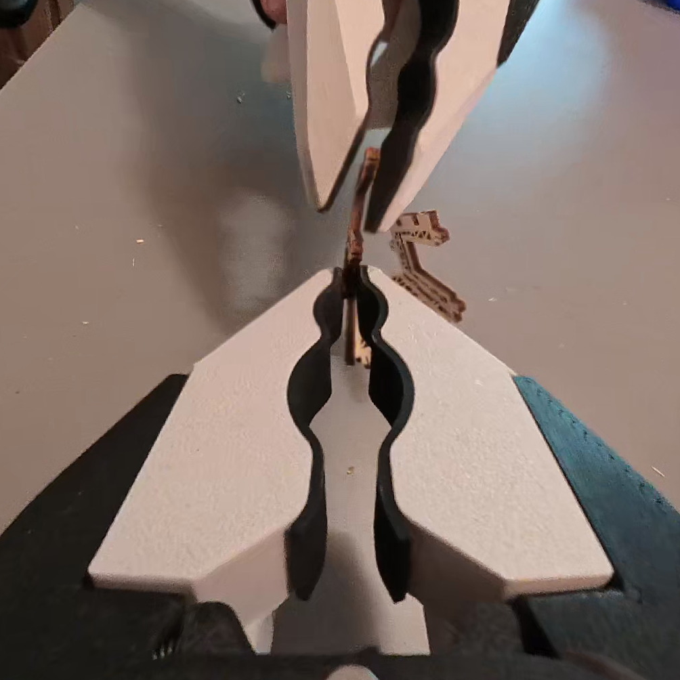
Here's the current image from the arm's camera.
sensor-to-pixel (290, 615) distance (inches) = 6
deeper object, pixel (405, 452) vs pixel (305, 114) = pixel (305, 114)
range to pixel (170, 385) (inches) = 4
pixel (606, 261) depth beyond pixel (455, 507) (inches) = 7
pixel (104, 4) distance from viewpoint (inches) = 10
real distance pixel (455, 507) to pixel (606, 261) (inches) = 9
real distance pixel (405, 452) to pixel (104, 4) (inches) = 11
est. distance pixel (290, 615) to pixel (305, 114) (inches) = 5
